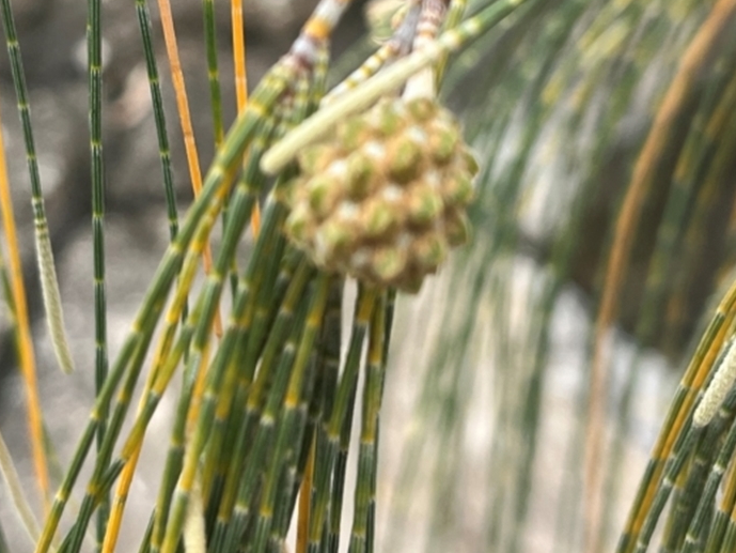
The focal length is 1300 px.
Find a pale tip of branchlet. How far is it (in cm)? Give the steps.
Location: (52, 300)
Edges: (38, 226), (65, 371)
Span in pixels = √((65 − 38)² + (371 − 226)²) = 147 px
Actual span ≈ 1.2 cm
Distance from the camera = focal length × actual span / span in pixels = 1300 × 1.2 / 147 = 10.6 cm
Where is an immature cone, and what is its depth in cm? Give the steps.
Location: (384, 194)
Edges: (319, 266), (452, 117)
Span in pixels = √((452 − 319)² + (266 − 117)²) = 200 px
Actual span ≈ 1.3 cm
Distance from the camera = focal length × actual span / span in pixels = 1300 × 1.3 / 200 = 8.4 cm
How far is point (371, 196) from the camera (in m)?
0.09
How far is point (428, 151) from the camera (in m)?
0.09
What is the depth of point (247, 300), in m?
0.09
